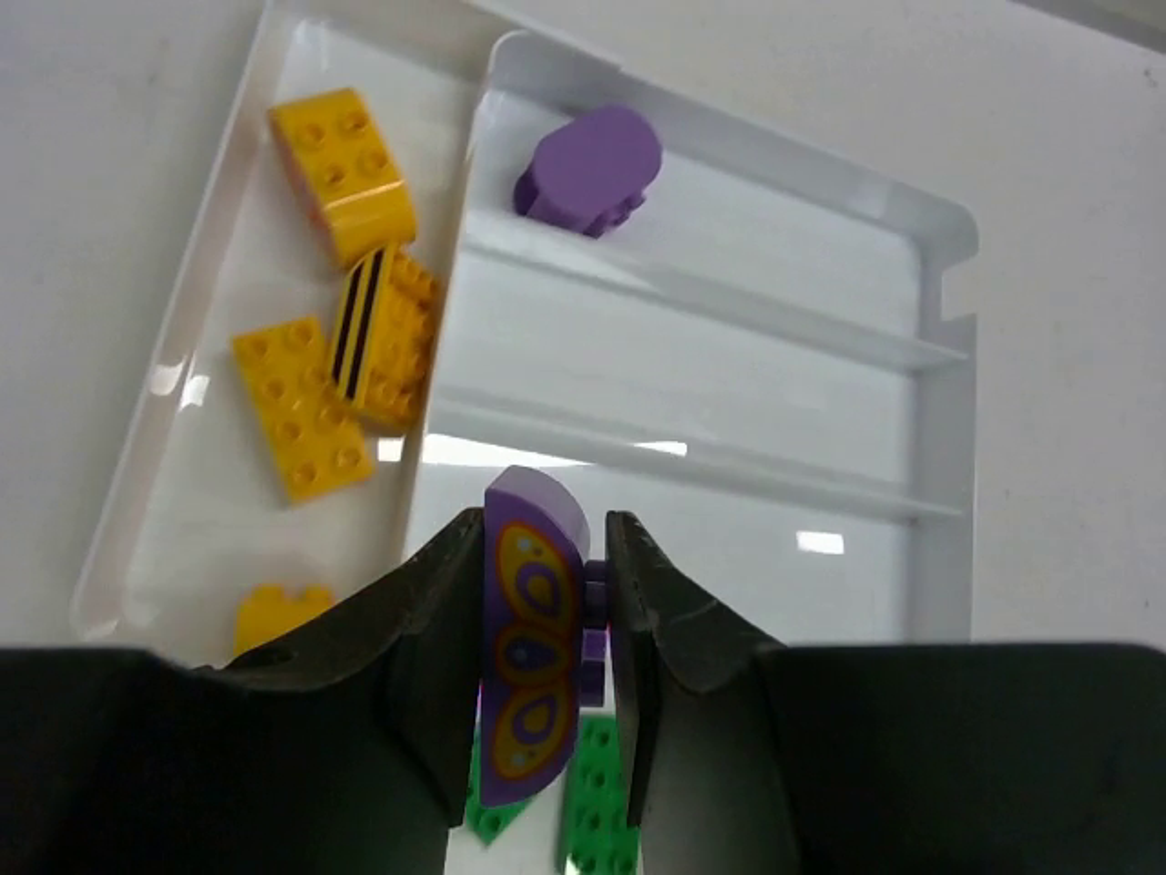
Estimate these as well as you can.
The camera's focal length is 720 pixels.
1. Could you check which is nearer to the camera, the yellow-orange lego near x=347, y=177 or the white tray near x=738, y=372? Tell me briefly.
The yellow-orange lego is closest.
